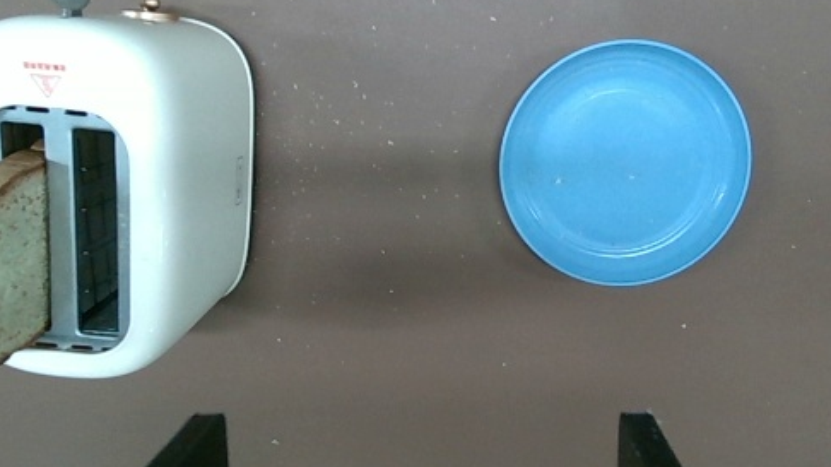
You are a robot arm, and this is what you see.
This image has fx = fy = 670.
Q1. Tell me the width of the blue plate at [626, 142] in the real world. In millimetres, please. Roughly is fine.
A1. ~199 mm

Q2. Compute the depth of the blue plate at [626, 142] in camera coordinates. In millimetres, please. Roughly is fine.
A2. ~536 mm

Q3. depth from camera for the toaster at [137, 96]
In millimetres, please. Roughly is fine.
A3. ~375 mm

